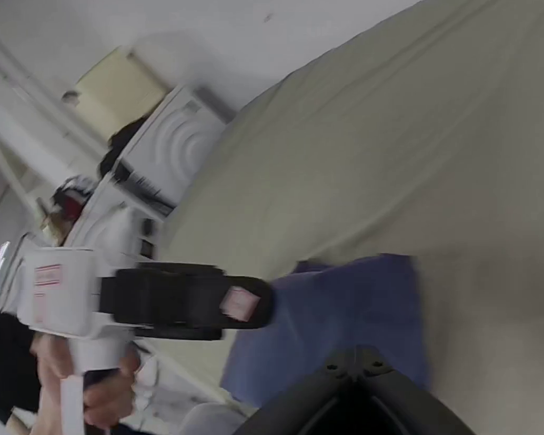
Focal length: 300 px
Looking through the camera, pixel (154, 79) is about 170.5 cm away.
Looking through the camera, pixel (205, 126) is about 157.4 cm away.
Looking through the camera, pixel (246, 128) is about 114.3 cm away.
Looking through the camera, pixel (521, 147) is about 22.0 cm away.
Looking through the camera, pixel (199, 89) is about 170.3 cm away.
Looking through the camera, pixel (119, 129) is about 151.9 cm away.
